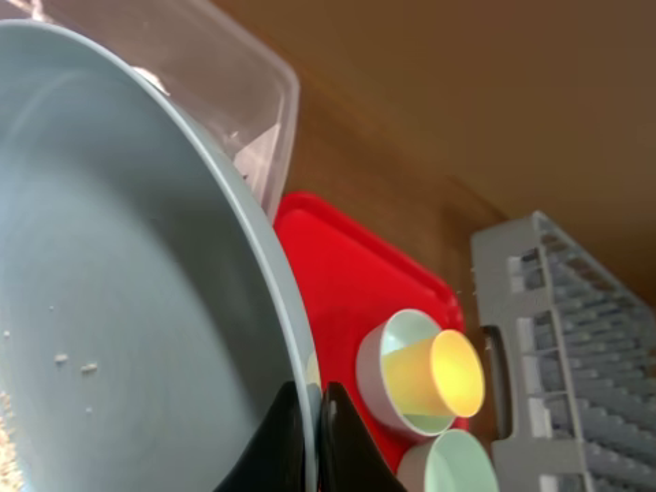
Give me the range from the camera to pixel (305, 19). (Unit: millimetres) Close to 527mm.
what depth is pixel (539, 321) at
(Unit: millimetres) 579mm from the camera.
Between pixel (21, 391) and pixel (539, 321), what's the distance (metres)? Somewhere around 0.575m.
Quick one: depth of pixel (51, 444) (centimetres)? Close to 14.7cm.
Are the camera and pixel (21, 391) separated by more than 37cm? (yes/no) No
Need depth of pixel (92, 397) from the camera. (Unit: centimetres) 14.7cm or so.
